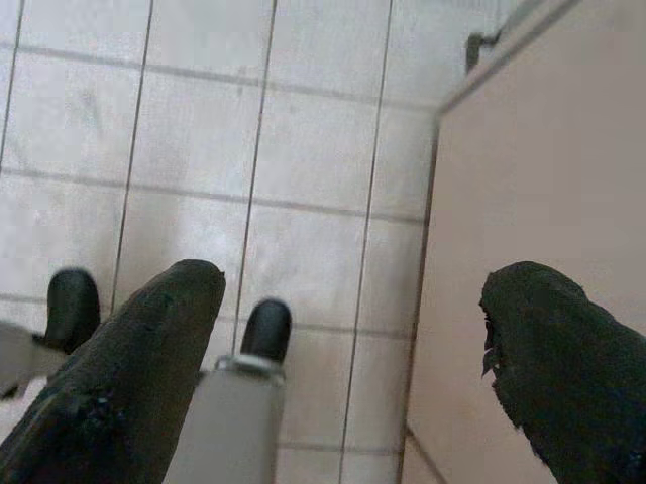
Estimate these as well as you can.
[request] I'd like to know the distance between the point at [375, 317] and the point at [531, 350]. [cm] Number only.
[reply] 58.9
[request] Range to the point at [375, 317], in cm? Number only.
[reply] 65.7
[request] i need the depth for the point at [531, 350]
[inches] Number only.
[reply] 3.1
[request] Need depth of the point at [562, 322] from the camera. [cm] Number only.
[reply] 7.2
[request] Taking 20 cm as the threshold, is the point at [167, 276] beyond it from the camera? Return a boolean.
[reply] false
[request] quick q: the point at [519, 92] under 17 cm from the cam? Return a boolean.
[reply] false
